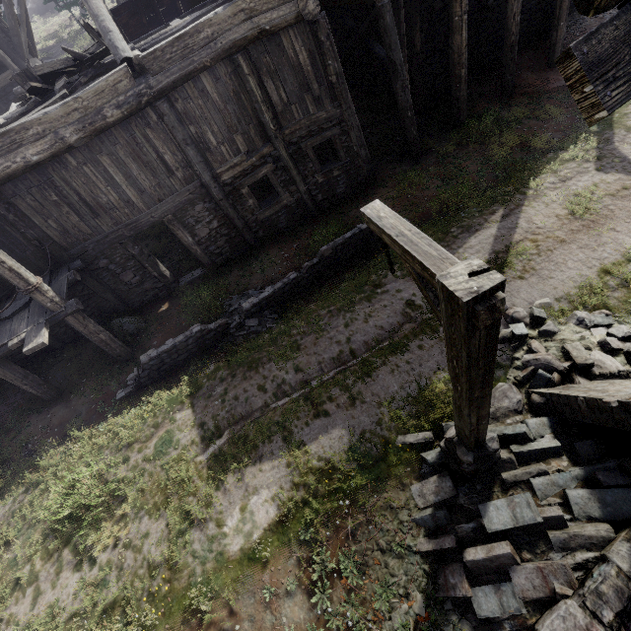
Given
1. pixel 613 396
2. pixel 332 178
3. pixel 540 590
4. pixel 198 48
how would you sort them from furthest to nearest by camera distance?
pixel 332 178 > pixel 198 48 > pixel 613 396 > pixel 540 590

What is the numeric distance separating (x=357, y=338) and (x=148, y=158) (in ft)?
24.7

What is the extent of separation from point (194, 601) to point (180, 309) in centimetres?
715

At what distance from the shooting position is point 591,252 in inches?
282

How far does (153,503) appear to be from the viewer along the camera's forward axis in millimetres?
6531

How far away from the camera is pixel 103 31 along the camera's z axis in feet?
25.8

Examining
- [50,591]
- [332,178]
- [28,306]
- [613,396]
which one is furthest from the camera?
[332,178]

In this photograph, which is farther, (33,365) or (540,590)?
(33,365)

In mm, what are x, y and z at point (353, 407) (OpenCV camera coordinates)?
(792, 1924, 6586)

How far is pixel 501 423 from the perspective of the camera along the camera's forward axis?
5.58 metres

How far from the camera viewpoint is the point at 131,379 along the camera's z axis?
8383 millimetres

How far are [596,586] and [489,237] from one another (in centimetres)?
717

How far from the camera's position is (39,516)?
7023mm

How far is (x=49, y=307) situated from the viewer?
25.6ft

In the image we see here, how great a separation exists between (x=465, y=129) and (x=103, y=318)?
14377mm

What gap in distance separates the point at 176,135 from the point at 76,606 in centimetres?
1048

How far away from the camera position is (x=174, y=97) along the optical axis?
321 inches

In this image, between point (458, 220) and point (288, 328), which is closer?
point (288, 328)

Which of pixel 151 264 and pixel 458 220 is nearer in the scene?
pixel 458 220

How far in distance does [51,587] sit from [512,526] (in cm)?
825

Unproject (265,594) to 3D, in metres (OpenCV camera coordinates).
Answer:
(-0.81, 4.52, 5.12)

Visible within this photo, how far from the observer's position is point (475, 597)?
4301mm

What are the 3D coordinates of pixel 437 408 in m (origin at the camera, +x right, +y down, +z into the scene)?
(2.37, 1.81, 6.14)
